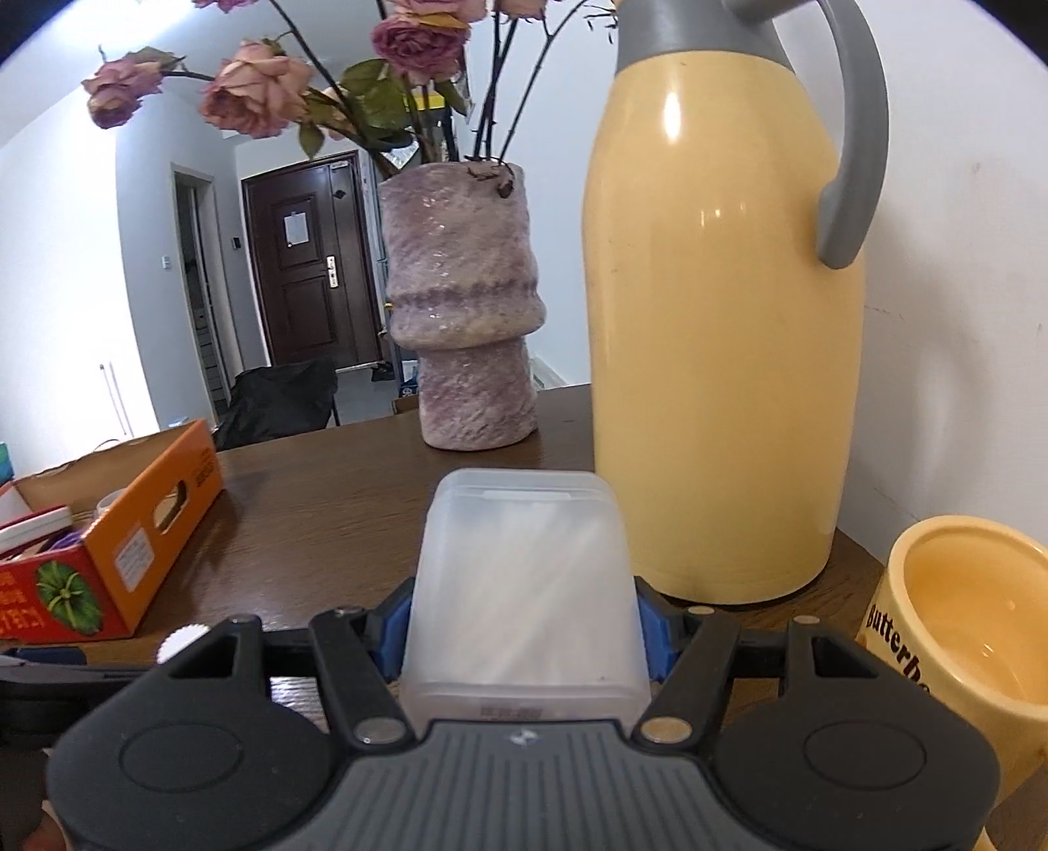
### For this image, determine the depth of the vase located at (x=464, y=273). No need to be exact.
~34 cm

### What's the actual width across the vase located at (x=464, y=273)? No need to be exact.
~12 cm

